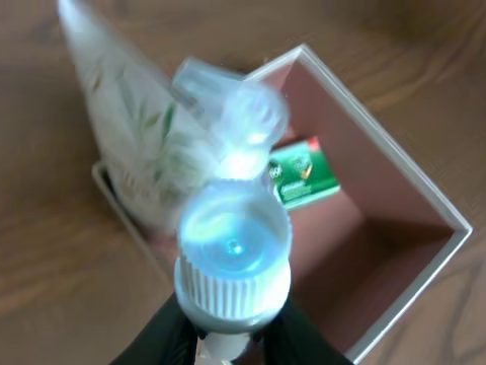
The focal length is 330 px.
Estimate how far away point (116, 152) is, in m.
0.139
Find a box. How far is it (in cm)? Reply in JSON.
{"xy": [357, 163], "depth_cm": 28.6}
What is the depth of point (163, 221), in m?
0.166
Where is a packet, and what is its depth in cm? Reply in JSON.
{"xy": [302, 175], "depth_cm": 29.8}
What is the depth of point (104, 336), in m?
0.258
